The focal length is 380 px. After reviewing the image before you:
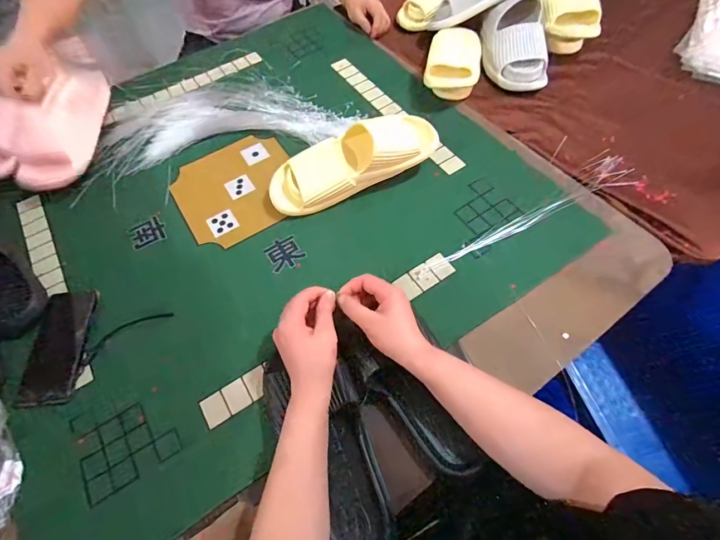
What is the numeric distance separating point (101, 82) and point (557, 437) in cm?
96.1

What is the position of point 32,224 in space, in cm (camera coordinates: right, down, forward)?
(-58.1, -8.1, 66.7)

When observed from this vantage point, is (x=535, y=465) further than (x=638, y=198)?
No

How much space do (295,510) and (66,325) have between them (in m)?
0.442

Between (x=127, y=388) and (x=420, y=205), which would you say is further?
(x=420, y=205)

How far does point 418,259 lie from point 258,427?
32.8 cm

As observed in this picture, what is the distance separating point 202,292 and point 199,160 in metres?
0.293

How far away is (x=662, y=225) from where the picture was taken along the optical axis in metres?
0.570

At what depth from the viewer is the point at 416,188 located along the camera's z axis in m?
0.654

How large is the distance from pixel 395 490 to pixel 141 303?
436 millimetres

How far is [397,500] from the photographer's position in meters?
0.419

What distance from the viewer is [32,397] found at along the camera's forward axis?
0.504m

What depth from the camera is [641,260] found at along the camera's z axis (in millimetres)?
547

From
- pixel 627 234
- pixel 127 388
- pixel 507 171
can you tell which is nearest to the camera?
pixel 127 388

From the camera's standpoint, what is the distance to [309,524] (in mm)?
371

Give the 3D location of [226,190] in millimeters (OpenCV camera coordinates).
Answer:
(-239, -143, 673)

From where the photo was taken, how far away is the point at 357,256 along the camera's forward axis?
1.965 ft

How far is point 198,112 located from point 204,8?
511mm

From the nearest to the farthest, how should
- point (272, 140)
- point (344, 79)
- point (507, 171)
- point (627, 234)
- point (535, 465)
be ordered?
point (535, 465)
point (627, 234)
point (507, 171)
point (272, 140)
point (344, 79)

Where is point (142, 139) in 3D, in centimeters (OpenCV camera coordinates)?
(-42.9, -25.8, 74.2)

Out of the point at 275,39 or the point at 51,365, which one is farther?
the point at 275,39

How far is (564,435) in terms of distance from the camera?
1.236ft

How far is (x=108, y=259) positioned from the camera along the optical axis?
59.9cm
